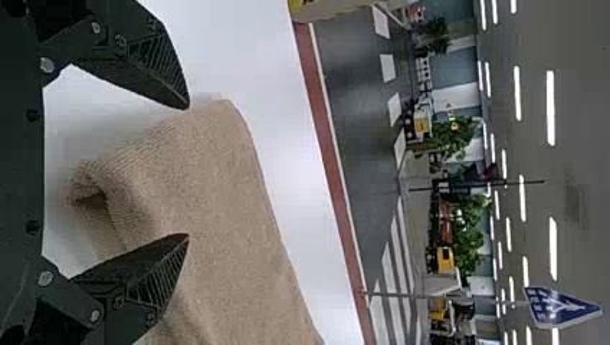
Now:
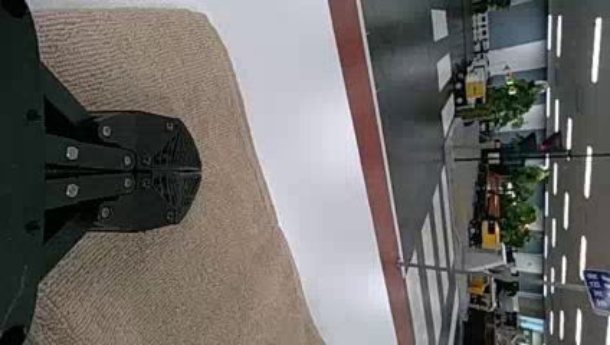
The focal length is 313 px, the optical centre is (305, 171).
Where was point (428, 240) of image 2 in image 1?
[388, 269]
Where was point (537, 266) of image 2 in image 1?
[489, 289]
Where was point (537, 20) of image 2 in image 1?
[470, 64]
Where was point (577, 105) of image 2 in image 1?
[508, 139]
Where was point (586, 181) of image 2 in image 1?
[522, 206]
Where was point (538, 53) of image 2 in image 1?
[474, 93]
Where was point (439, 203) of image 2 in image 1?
[397, 232]
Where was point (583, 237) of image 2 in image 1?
[524, 258]
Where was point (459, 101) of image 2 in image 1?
[409, 135]
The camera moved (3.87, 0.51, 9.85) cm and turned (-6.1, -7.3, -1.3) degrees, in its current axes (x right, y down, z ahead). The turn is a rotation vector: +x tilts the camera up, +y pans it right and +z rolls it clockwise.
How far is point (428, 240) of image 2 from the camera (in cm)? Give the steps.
Match in image 1: (388, 269)
Lens distortion: small
Corrected for the turn = (388, 269) rotated by (6.1, 7.3, 1.3) degrees = (427, 239)
Shift in x = 427 - 428 = -1 px, too small to triangulate
Estimated depth ≈ 470.3 cm
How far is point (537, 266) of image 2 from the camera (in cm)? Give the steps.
Match in image 1: (489, 289)
Lens distortion: small
Corrected for the turn = (489, 289) rotated by (6.1, 7.3, 1.3) degrees = (537, 265)
Shift in y = 265 - 266 = -1 px, too small to triangulate
Estimated depth ≈ 1161.3 cm
